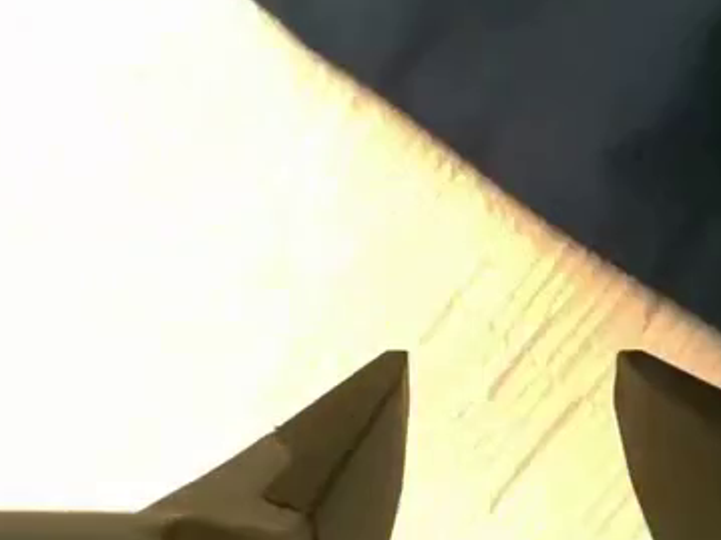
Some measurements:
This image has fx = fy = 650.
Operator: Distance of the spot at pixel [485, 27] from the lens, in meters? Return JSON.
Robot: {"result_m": 0.149}
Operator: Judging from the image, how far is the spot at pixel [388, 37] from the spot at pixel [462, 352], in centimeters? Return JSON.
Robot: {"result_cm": 7.7}
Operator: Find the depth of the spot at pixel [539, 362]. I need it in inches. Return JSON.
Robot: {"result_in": 5.6}
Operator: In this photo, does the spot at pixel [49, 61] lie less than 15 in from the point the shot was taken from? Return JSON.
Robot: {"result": true}
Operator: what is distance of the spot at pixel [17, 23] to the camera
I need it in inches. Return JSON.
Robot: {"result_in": 7.3}
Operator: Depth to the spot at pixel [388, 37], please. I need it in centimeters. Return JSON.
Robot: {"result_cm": 15.5}
